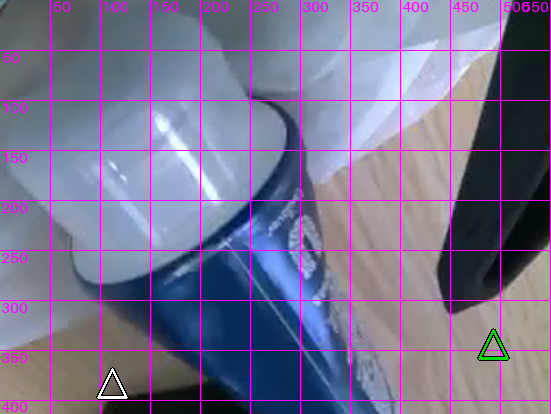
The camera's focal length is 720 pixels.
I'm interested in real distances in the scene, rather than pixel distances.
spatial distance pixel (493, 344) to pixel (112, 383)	144 mm.
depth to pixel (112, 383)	275 mm.
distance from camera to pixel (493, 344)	257 mm.
